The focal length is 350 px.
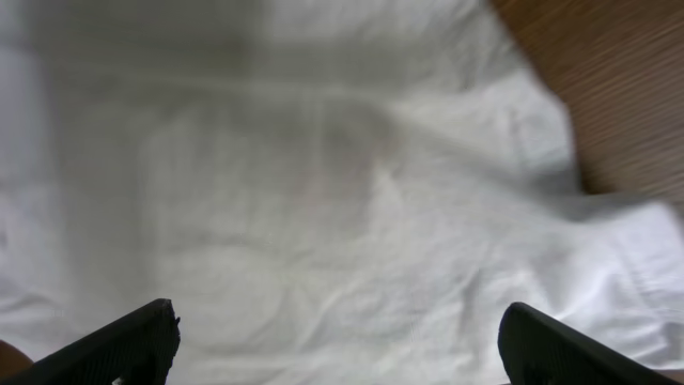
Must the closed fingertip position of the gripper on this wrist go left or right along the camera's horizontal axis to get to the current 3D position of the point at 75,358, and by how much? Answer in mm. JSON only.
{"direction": "left", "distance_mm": 46}

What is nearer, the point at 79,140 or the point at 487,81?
the point at 487,81

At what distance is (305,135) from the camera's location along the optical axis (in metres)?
0.190

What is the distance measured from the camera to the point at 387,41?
6.34 inches

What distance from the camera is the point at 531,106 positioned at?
0.150 m

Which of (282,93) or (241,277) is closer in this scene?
(282,93)

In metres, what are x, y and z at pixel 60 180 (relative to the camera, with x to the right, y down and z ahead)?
(-0.240, -0.010, 0.295)

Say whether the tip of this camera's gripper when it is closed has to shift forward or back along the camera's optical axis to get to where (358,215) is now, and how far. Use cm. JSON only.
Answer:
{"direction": "forward", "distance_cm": 9.8}

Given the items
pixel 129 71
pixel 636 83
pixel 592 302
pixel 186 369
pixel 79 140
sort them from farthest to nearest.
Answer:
pixel 186 369 > pixel 79 140 > pixel 129 71 > pixel 592 302 > pixel 636 83

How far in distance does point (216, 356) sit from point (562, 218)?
0.894 feet

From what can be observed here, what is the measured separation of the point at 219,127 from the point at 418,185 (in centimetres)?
12.4

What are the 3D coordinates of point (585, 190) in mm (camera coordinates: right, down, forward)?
(109, 0, 152)

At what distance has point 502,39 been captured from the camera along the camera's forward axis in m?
0.146

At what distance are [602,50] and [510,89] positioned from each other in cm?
3.4

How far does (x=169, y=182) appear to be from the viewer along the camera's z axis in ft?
0.798

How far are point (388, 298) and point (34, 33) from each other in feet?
1.030

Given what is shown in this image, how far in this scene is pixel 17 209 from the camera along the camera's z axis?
33.8cm

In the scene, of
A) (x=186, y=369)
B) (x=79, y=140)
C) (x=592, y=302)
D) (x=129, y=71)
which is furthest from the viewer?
(x=186, y=369)

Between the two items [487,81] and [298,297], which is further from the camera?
[298,297]

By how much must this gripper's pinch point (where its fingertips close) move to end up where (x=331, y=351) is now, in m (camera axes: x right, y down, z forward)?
(-0.005, 0.074, 0.141)

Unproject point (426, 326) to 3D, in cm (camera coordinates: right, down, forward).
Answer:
(5.1, 7.9, 20.1)

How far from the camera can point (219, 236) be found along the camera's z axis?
0.240 m

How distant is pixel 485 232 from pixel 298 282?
0.119m

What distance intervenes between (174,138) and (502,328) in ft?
0.711

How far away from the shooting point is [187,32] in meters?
0.201

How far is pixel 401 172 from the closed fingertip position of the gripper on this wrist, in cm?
9.8

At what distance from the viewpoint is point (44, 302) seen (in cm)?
37.4
